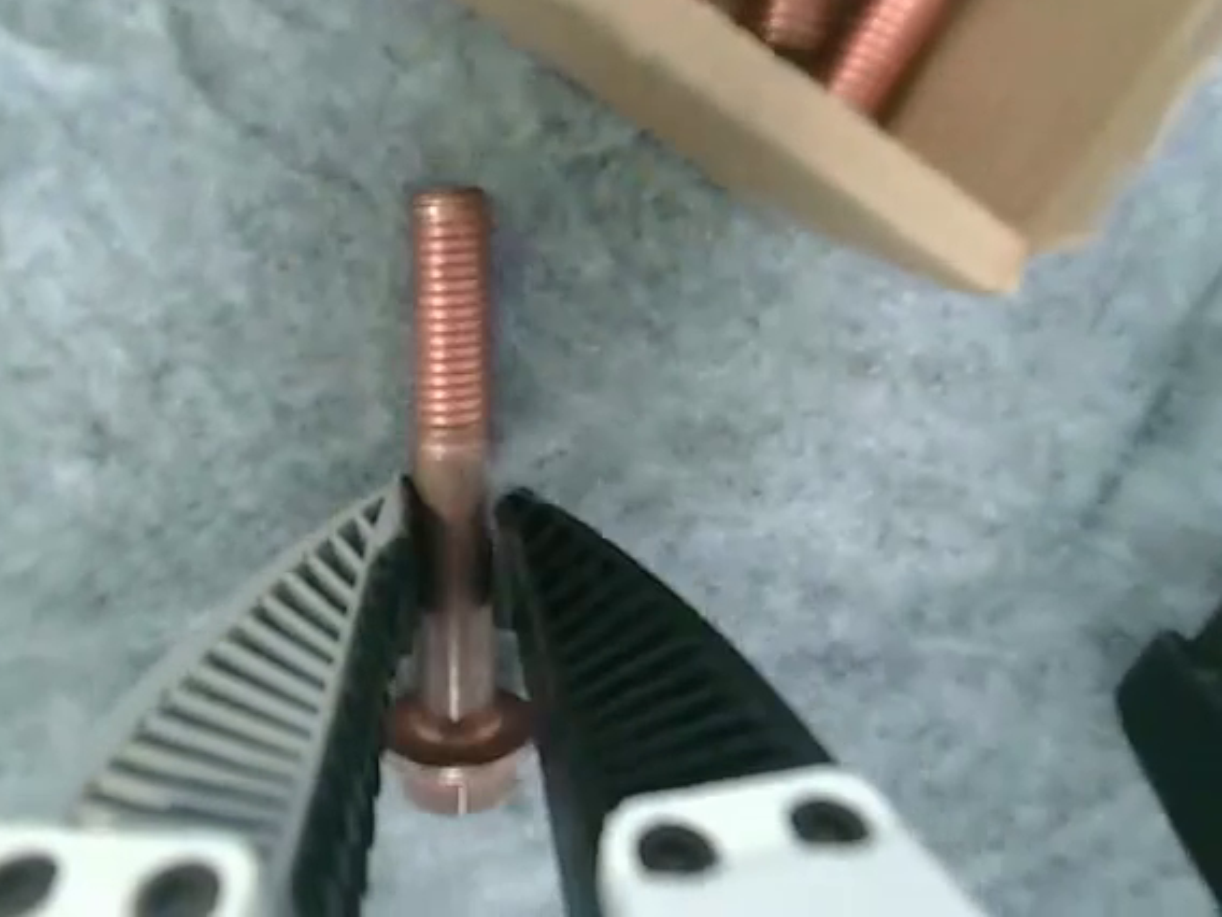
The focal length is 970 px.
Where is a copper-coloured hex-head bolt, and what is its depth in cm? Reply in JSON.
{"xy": [459, 732], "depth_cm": 12.8}
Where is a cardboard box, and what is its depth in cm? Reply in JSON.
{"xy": [1046, 89], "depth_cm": 10.3}
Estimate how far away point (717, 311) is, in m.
0.134
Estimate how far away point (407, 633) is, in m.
0.121
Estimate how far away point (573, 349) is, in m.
0.133
